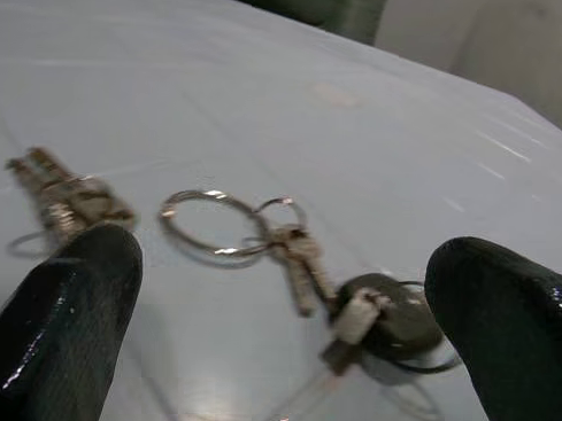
The z-distance from the camera to the spot at pixel 95,177 is 174 mm.
The depth of the spot at pixel 412,134 is 387 mm.
Judging by eye, the spot at pixel 47,161 is 167 mm from the camera.
Of the spot at pixel 363,312 and the spot at pixel 470,173, the one farther from the camera is the spot at pixel 470,173.
